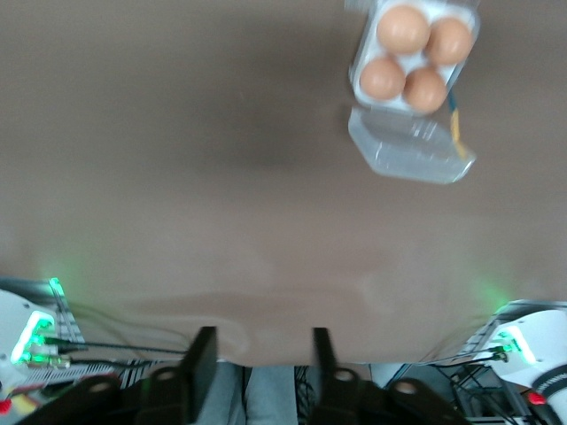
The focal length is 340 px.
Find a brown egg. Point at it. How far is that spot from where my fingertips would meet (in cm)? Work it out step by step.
Where the fingertips would meet: at (264, 346), depth ≈ 16.4 cm
Brown egg: at (402, 27), depth ≈ 30.0 cm
Forward = object depth - fingertip depth = 30.0 - 16.4 = 13.6 cm
Right of the fingertips ≈ 11.3 cm
Down from the fingertips ≈ -22.9 cm
Straight-line distance = √(forward² + right² + down²) = √(13.6² + 11.3² + (-22.9)²) = 28.9 cm
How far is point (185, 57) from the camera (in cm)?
33.8
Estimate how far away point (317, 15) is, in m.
0.33
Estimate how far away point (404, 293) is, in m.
0.65
